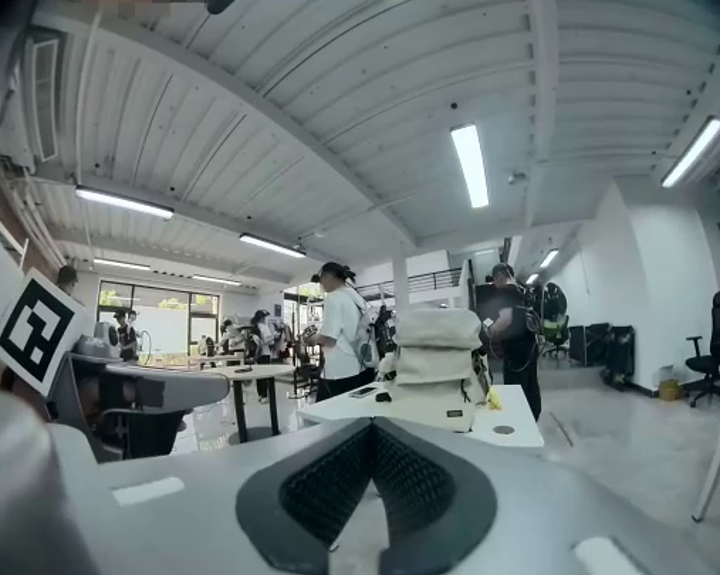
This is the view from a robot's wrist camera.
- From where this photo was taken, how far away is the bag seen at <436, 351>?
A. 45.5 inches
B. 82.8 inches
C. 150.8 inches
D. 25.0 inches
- D.
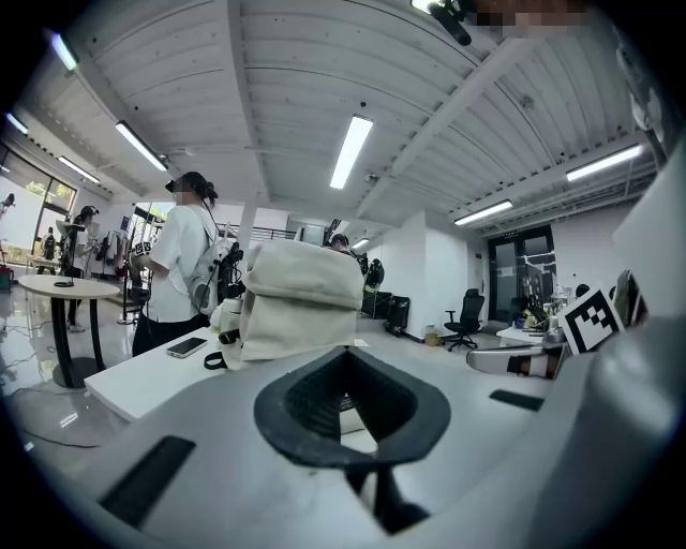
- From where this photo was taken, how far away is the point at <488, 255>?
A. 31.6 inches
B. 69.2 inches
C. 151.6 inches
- C.
